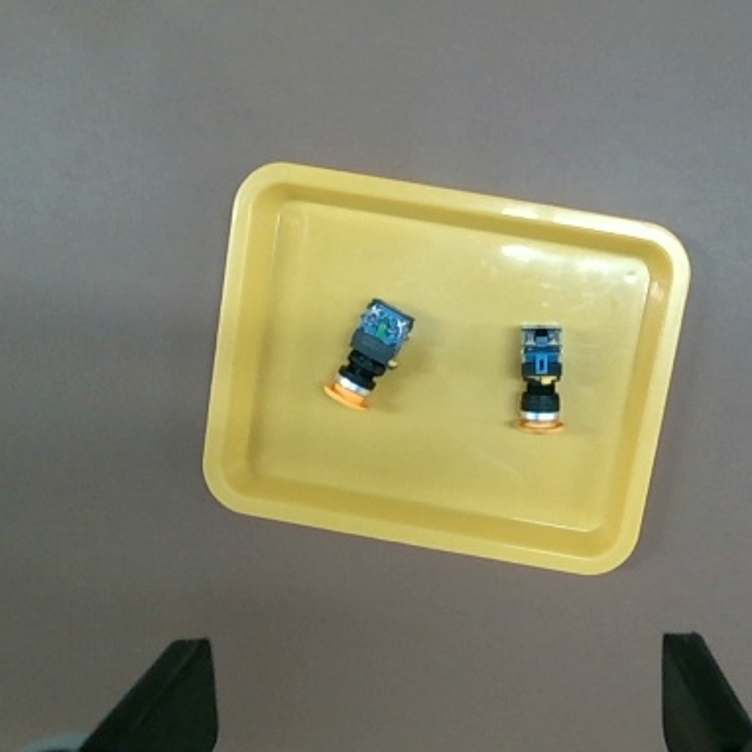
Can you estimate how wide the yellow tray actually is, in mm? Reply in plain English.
The real width of the yellow tray is roughly 330 mm.
